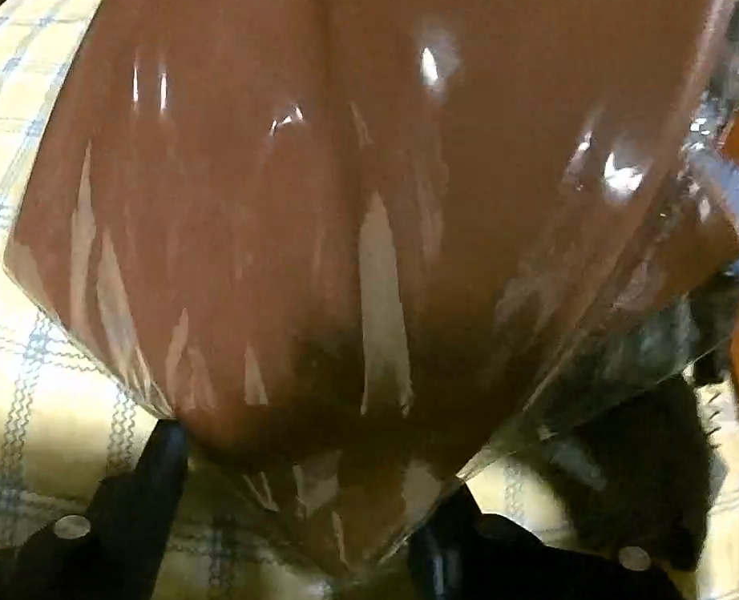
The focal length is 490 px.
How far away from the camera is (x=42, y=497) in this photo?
0.10 metres

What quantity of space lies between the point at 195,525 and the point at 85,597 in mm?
53

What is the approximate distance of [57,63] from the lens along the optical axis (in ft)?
0.55

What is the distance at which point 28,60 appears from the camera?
0.16 m

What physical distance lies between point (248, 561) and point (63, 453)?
5.4 centimetres

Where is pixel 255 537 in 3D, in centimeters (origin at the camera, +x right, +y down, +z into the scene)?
(-2.6, 5.9, 11.0)

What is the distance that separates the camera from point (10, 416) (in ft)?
0.33

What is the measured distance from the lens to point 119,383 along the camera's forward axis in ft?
0.37

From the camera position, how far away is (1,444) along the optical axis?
0.10 meters

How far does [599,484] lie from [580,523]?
0.051 feet

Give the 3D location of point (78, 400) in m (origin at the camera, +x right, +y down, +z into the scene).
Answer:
(-0.075, 0.027, 0.110)

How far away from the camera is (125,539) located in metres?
0.07

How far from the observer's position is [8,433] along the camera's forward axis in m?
0.10

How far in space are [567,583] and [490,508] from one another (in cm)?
7.3

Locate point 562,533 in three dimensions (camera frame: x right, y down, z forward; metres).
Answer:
(0.065, 0.073, 0.139)

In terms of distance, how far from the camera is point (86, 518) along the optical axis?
0.229 feet

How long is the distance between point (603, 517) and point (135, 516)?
0.14 meters
